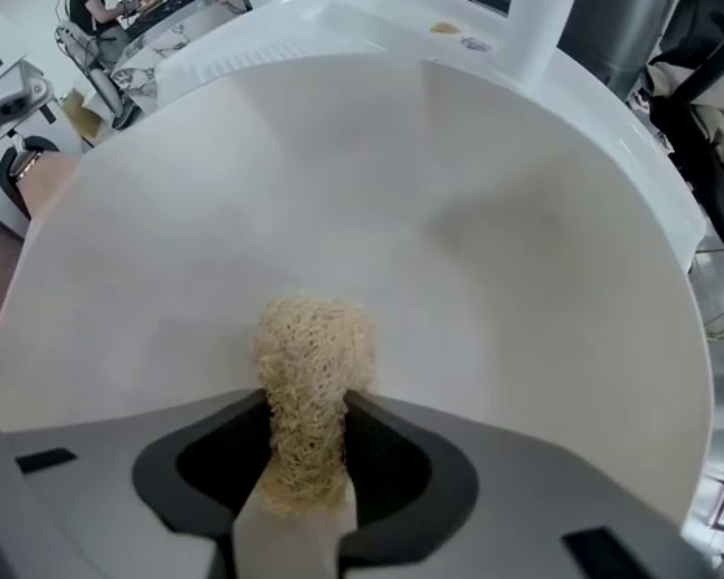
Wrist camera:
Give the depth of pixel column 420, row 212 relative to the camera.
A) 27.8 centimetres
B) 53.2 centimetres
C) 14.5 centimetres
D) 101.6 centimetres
C
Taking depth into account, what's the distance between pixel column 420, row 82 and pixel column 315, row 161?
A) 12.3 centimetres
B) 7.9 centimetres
B
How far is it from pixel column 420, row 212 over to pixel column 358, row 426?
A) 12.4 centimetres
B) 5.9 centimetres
A
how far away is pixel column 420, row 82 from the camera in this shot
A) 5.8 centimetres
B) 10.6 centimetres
B
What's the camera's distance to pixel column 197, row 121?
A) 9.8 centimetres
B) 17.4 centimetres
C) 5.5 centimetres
A
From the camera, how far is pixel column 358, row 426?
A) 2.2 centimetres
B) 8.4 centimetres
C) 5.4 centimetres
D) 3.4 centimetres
B
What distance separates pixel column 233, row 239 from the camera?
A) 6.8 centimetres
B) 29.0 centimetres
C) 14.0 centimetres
C
